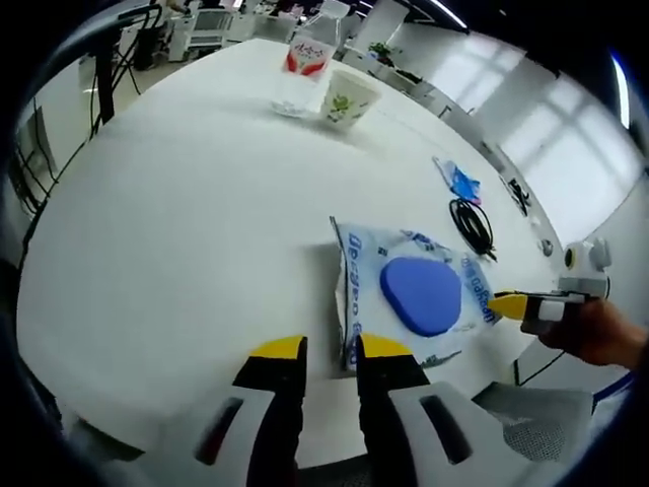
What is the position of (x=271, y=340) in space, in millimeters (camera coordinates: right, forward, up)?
(-37, 117, -59)

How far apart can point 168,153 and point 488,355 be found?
16.74 inches

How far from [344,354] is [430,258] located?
13.8cm

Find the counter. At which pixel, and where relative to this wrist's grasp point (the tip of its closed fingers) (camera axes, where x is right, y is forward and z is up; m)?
(183, 223), offset (-0.104, 0.002, 0.064)

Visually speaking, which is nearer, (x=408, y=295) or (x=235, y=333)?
(x=235, y=333)

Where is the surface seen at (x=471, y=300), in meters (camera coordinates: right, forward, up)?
(0.158, 0.200, -0.066)

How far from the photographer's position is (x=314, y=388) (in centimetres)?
11.1

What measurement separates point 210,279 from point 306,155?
0.165 m

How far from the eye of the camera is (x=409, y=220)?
243 mm

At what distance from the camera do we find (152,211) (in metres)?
0.118

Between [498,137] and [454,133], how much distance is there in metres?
2.161

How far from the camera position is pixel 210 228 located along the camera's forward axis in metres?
0.135

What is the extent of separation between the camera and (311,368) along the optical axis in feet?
0.384

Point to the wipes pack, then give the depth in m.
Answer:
(415, 294), 0.167 m

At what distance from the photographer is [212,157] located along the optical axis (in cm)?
16.6

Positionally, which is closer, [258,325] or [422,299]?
[258,325]

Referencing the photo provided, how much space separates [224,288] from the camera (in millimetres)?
121

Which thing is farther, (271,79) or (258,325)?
(271,79)

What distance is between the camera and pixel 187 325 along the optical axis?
0.322 feet
